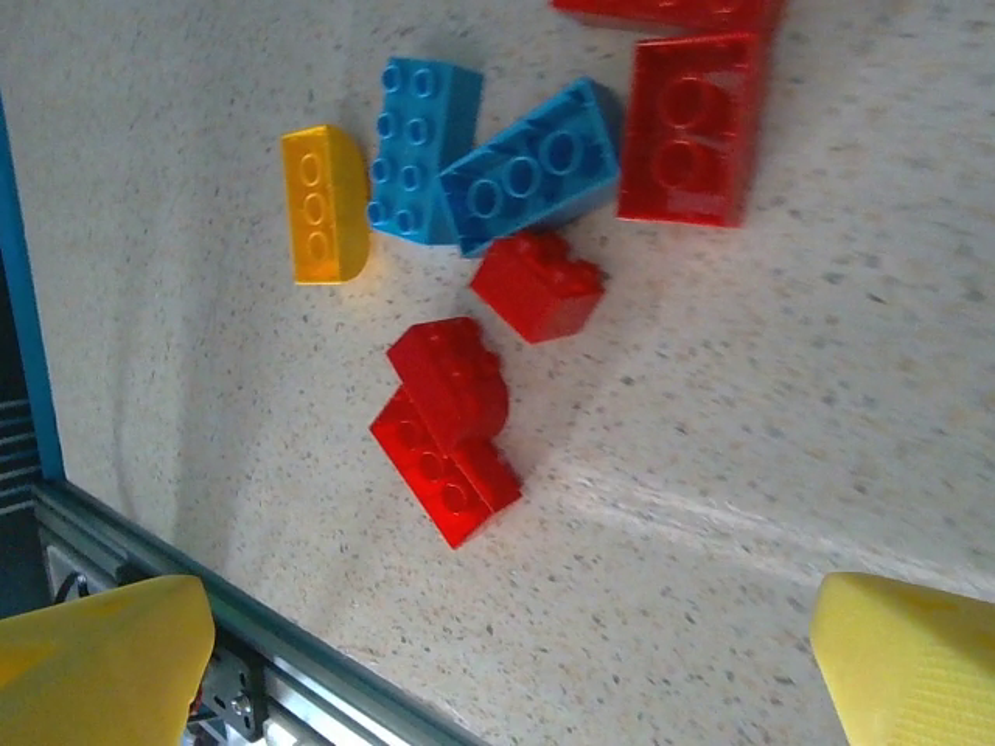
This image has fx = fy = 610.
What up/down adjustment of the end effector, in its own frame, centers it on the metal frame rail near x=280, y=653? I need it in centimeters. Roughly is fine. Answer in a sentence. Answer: In the gripper's frame, the metal frame rail near x=280, y=653 sits relative to its pointing line, up or down, at 26 cm down.
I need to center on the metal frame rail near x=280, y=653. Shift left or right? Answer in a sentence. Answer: In the photo, the metal frame rail near x=280, y=653 is found to the left of the gripper.
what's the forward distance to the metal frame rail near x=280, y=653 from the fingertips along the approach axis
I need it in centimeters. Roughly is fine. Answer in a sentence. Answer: To be level with the metal frame rail near x=280, y=653, the gripper must still advance 21 cm.
